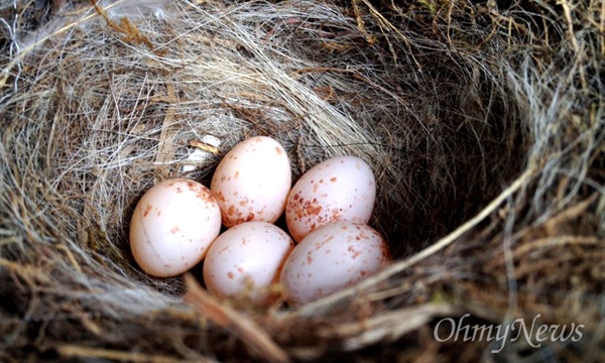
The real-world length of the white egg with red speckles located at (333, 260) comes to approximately 16 millimeters.
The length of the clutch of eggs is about 39 millimeters.
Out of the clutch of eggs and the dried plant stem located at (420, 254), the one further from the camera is the clutch of eggs.
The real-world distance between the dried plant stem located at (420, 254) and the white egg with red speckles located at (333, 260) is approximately 18 millimeters.
